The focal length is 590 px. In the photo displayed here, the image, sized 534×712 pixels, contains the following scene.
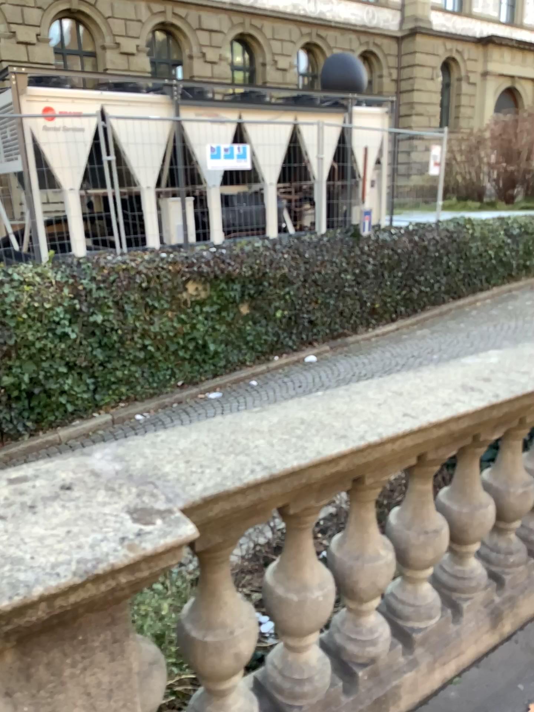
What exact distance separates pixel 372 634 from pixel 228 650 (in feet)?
1.95

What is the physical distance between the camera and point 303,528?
60.1 inches

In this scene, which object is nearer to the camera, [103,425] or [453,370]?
[103,425]

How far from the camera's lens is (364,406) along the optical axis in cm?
156

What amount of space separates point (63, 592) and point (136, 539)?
5.1 inches

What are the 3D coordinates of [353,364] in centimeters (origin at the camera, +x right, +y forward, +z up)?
(29, 193, -5)

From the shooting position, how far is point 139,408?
5.02ft

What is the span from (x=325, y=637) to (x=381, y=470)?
556mm

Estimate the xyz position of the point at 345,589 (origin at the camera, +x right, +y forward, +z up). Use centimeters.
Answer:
(23, 170, -70)

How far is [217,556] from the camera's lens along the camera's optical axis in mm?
1365

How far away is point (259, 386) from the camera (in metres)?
1.73

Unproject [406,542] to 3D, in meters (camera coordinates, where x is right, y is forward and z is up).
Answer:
(0.45, 1.86, -0.62)

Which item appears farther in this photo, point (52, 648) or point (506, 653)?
point (506, 653)

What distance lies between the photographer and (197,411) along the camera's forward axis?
1.51 meters

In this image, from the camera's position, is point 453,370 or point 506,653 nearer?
point 453,370

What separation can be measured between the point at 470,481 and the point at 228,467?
3.83ft

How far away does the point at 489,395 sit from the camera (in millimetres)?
1668

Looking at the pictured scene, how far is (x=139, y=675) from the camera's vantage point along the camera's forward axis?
112cm

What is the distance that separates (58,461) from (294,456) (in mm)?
489

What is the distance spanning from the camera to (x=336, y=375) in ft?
5.99

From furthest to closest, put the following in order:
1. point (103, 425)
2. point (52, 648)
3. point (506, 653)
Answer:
point (506, 653) → point (103, 425) → point (52, 648)

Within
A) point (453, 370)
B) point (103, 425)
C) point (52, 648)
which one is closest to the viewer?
point (52, 648)

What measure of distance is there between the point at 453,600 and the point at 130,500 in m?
1.48
